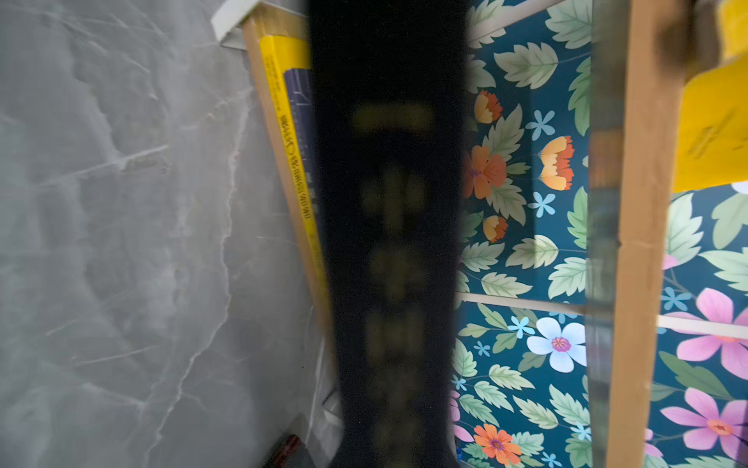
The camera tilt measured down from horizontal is 38 deg.
